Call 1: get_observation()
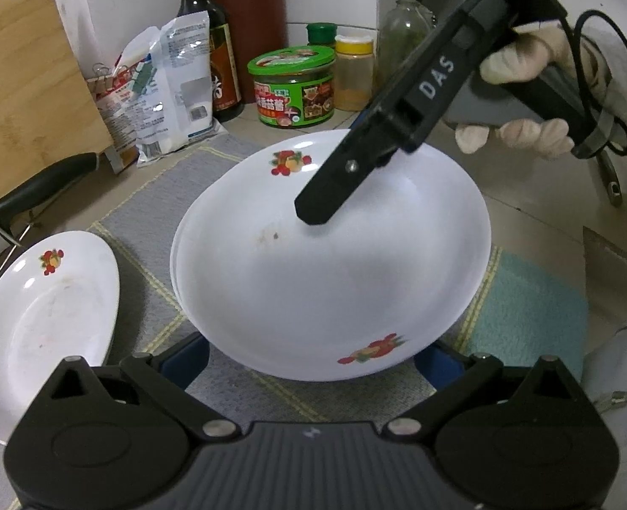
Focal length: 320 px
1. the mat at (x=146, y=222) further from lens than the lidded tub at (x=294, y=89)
no
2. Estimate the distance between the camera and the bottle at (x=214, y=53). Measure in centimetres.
29.8 centimetres
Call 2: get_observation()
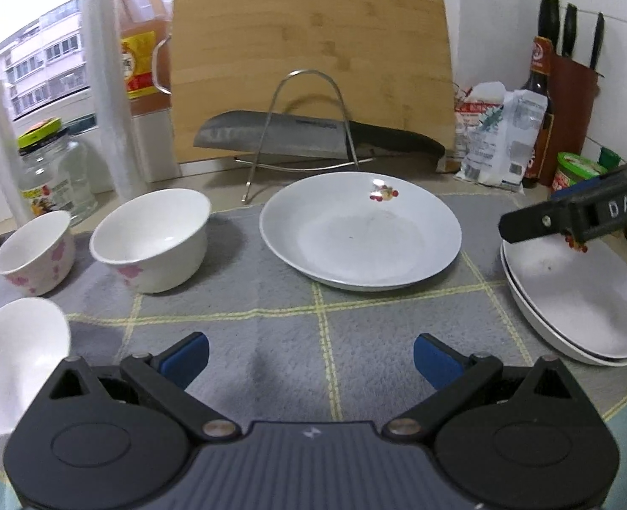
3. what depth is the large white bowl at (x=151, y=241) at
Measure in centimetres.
27.7 centimetres
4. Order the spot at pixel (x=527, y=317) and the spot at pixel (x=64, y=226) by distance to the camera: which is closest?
the spot at pixel (x=527, y=317)
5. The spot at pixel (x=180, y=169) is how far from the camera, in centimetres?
42.8 centimetres
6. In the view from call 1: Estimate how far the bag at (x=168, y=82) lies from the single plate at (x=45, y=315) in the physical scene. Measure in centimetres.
26.3 centimetres
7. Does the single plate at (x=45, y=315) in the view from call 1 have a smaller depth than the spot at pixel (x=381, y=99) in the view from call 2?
yes
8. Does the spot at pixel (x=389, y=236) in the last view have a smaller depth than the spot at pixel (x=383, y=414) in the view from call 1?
no
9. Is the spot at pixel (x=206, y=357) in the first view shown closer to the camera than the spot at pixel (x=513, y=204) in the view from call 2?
yes
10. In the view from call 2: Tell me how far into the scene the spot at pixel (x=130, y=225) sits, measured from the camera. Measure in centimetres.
26.1 centimetres
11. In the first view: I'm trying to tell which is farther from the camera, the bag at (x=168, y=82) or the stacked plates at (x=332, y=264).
the bag
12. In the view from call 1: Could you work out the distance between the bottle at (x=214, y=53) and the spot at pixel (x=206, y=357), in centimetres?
33.4 centimetres
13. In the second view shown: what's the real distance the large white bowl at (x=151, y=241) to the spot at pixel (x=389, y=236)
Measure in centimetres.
23.2 centimetres
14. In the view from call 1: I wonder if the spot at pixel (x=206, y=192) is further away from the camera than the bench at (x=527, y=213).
no
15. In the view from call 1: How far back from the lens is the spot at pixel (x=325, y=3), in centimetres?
33.3 centimetres
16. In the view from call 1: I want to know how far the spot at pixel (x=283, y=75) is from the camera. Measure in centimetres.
29.4 centimetres
